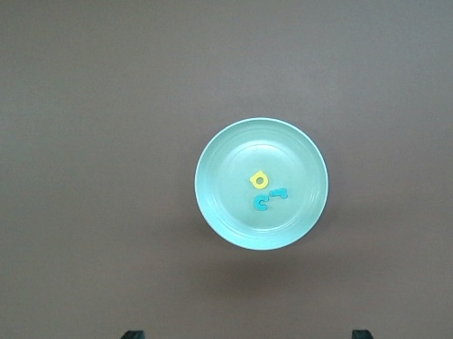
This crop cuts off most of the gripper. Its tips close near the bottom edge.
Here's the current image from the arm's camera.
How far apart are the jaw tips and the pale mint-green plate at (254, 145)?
39.4 cm.
